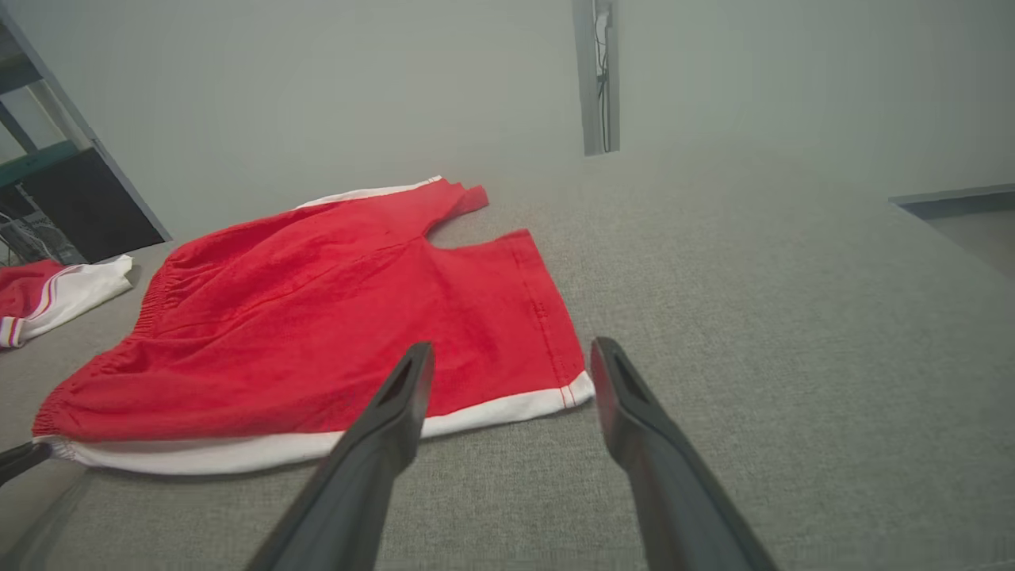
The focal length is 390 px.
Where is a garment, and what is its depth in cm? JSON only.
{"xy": [294, 300], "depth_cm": 27.0}
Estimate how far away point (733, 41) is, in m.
0.623
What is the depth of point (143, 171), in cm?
76.8
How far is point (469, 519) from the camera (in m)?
0.167
